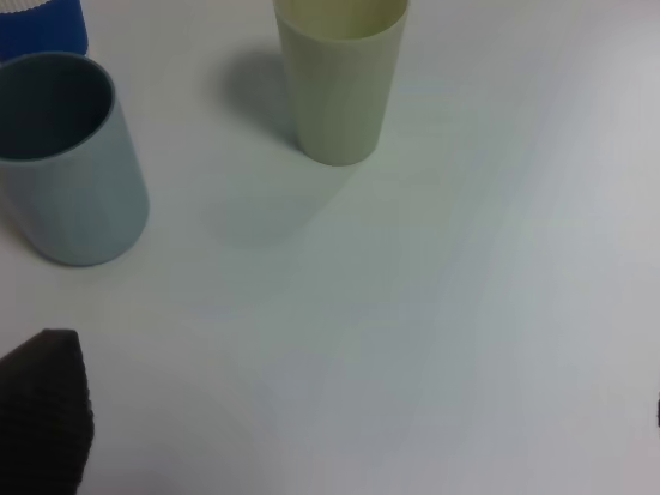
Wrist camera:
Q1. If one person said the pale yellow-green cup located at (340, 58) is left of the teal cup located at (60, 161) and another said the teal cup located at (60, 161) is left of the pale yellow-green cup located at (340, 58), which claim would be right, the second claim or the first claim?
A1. the second claim

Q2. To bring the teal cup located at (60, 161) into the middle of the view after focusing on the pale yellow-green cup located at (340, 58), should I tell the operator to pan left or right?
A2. left

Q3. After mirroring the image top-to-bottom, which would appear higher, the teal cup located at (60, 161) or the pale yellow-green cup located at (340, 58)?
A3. the teal cup

